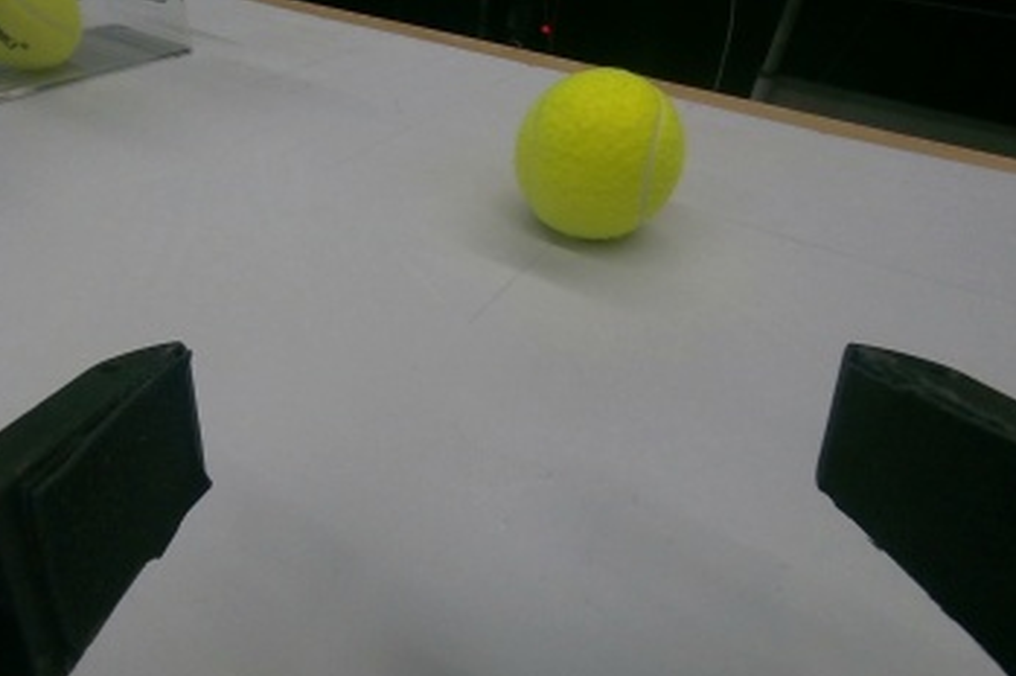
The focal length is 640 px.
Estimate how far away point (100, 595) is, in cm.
6.6
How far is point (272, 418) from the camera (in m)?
0.184
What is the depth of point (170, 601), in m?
0.140
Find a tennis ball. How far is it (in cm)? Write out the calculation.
Pixel: (601, 135)
Edges: (599, 68), (599, 237)
Apparent span = 237 - 68 = 169 px
Actual span ~ 6.2 cm
Depth = focal length * actual span / apparent span = 640 * 6.2 / 169 = 23.5 cm
